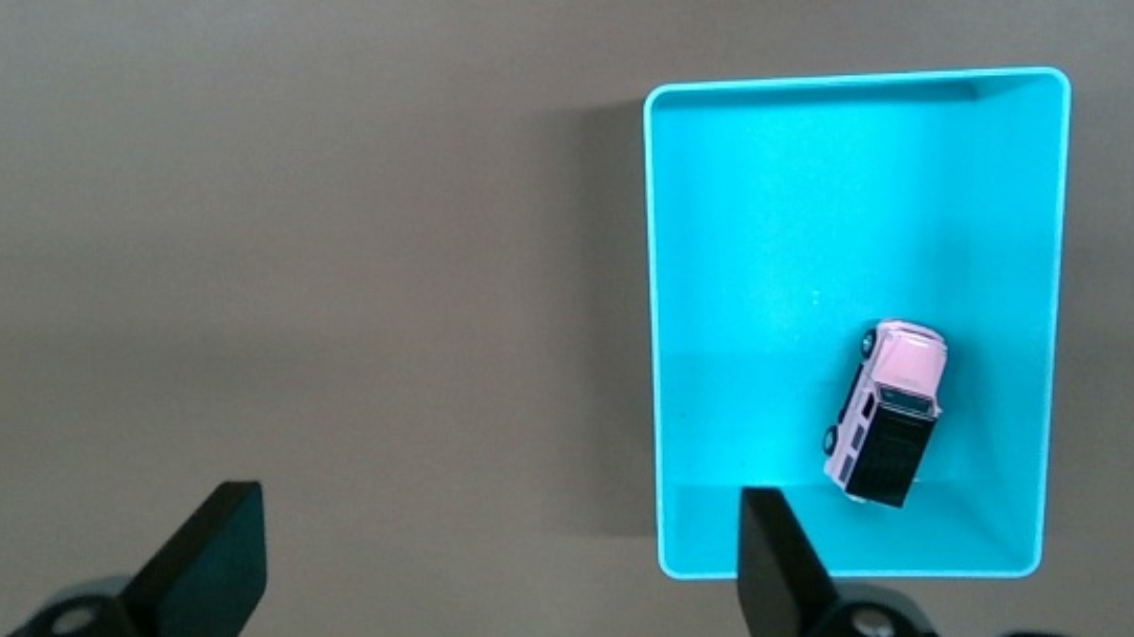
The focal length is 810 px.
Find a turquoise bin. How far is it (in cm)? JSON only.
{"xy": [820, 208], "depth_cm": 57.1}
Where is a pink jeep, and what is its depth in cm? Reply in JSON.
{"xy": [877, 443], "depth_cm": 54.5}
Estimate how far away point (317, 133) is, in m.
0.59
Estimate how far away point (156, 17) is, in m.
0.58
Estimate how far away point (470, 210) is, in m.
0.59
